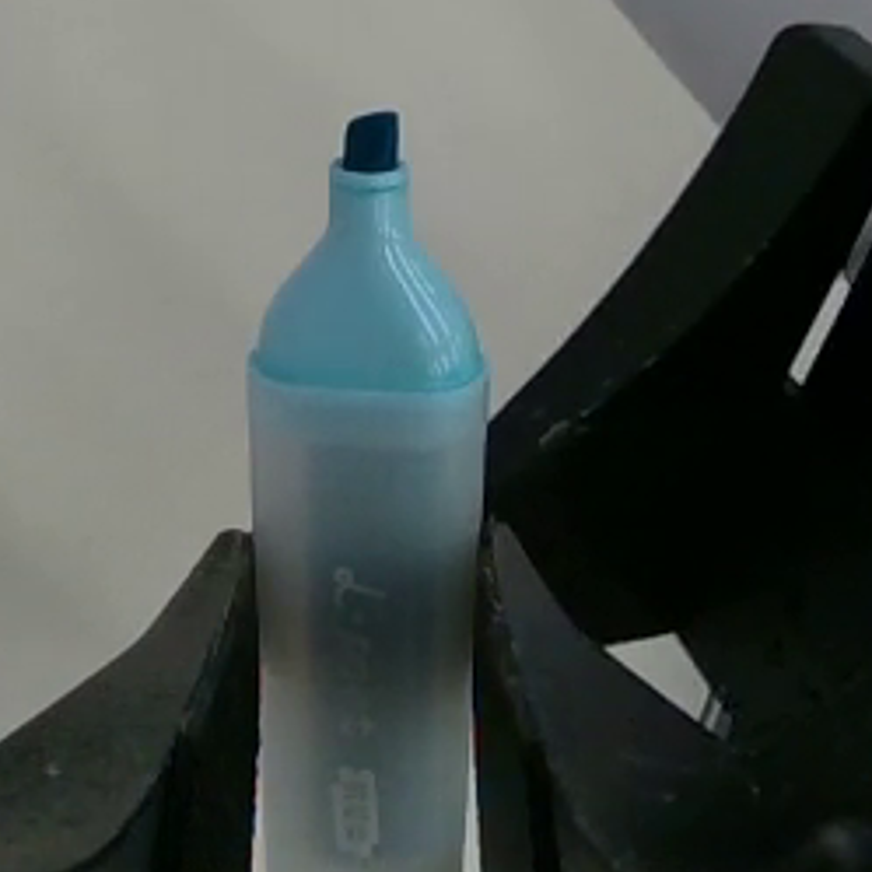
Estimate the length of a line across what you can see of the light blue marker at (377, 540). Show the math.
True size ≈ 2.3 cm
Edge pixels: (255, 544), (479, 537)
Apparent size = √((479 - 255)² + (544 - 537)²) = 224 px
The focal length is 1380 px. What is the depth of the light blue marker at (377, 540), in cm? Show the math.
Distance from the camera = focal length × true size / apparent size = 1380 × 2.3 / 224 = 14.2 cm
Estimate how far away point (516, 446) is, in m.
0.187
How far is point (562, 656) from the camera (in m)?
0.107
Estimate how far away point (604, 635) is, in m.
0.217
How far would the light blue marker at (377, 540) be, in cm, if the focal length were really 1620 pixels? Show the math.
Distance from the camera = focal length × true size / apparent size = 1620 × 2.3 / 224 = 16.6 cm
